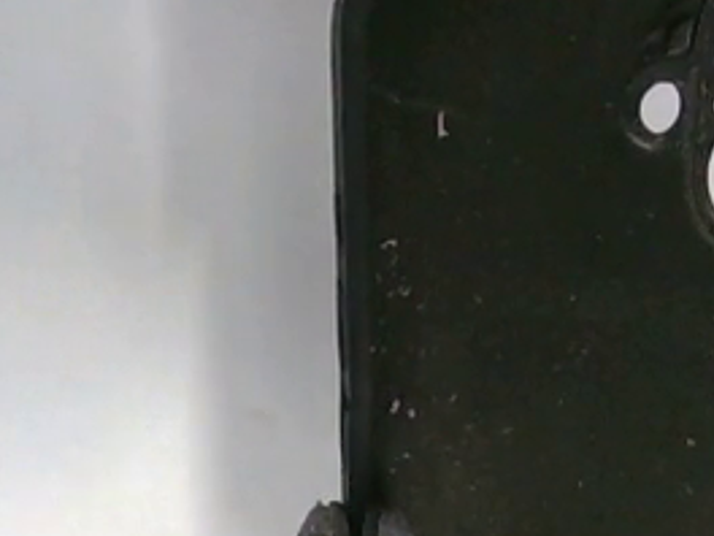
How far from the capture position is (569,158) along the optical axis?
0.449 feet

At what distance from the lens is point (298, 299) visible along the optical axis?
196 mm

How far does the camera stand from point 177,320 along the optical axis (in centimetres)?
19.2

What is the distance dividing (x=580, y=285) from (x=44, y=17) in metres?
0.10

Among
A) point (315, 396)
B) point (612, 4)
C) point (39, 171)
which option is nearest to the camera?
point (612, 4)

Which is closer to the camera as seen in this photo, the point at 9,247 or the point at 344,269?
the point at 344,269

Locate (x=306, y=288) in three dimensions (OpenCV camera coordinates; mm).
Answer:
(-9, 4, 195)

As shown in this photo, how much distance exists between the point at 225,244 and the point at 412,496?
64 millimetres

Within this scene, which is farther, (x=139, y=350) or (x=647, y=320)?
(x=139, y=350)

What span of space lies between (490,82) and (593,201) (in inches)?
0.80

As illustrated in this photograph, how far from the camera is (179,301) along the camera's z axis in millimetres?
191

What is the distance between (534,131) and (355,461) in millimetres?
50

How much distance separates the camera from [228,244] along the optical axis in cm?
19.0

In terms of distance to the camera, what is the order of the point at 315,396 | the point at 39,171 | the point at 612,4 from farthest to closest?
1. the point at 315,396
2. the point at 39,171
3. the point at 612,4

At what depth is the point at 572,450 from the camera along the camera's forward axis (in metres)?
0.15

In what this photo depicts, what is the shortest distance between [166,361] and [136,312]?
11 mm

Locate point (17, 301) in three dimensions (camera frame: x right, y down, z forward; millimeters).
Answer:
(-59, 6, 185)

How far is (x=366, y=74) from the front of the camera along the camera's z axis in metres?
0.13

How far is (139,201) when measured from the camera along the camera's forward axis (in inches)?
7.28

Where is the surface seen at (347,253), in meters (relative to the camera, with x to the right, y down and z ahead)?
(-0.001, -0.002, 0.138)

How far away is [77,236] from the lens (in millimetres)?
184

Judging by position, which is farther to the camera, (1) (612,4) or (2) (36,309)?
(2) (36,309)

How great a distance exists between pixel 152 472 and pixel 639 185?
109 millimetres
